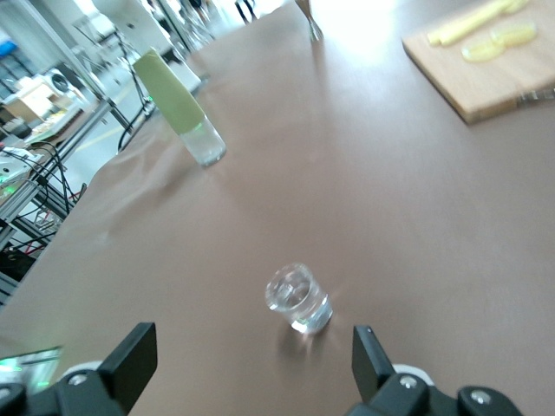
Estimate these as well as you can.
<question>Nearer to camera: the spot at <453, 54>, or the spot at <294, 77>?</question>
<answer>The spot at <453, 54></answer>
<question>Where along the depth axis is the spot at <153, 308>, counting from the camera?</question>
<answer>~0.470 m</answer>
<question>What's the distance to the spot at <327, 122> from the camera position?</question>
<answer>~0.617 m</answer>
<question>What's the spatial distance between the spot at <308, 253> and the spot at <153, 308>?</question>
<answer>~0.235 m</answer>
